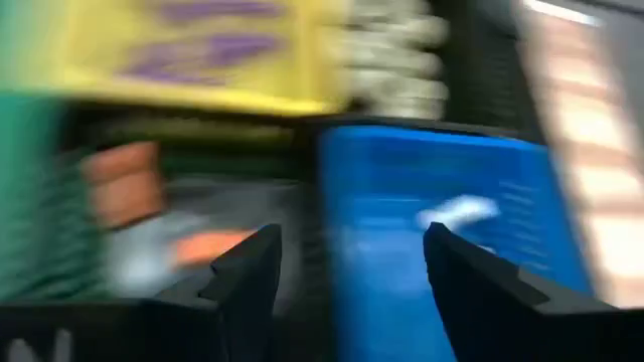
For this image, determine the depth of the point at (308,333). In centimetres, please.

15.0

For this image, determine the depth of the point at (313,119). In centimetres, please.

14.4

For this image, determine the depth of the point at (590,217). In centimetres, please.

24.0

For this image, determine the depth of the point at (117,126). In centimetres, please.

13.1

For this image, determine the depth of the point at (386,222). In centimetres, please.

18.7

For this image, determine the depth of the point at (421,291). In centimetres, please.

17.8

